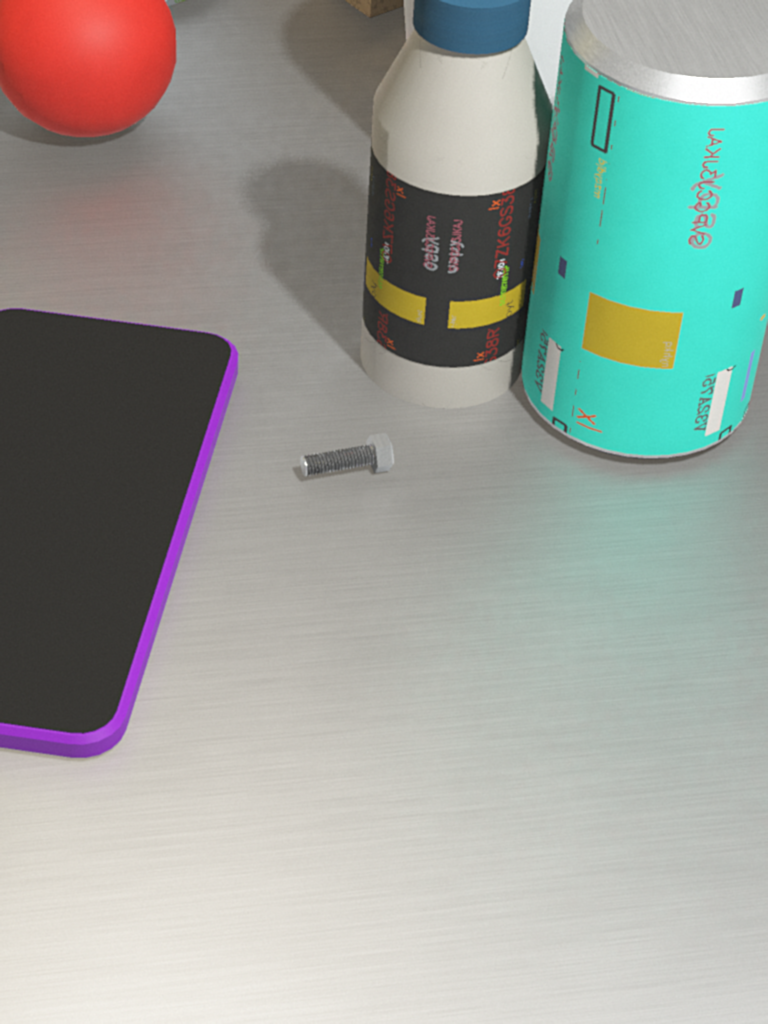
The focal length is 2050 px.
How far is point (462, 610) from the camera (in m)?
0.53
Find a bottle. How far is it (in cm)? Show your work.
Location: (454, 205)
Endpoints: (368, 197), (540, 207)
Span in the image = sqrt((540 - 368)^2 + (207 - 197)^2) = 172 px
Real span: about 4.7 cm
Depth = focal length * real span / span in the image = 2050 * 4.7 / 172 = 56.0 cm
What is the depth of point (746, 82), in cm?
49.3
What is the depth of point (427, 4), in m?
0.52
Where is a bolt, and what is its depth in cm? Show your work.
Location: (352, 457)
Endpoints: (301, 466), (392, 450)
Span in the image = sqrt((392 - 301)^2 + (466 - 450)^2) = 92 px
Real span: about 2.6 cm
Depth = focal length * real span / span in the image = 2050 * 2.6 / 92 = 57.9 cm
